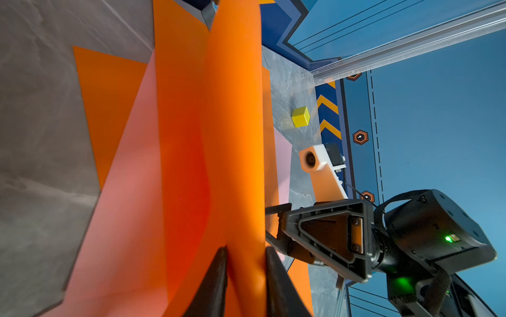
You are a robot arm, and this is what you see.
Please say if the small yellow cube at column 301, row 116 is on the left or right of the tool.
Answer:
Right.
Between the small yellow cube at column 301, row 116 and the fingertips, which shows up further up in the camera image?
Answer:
The small yellow cube at column 301, row 116.
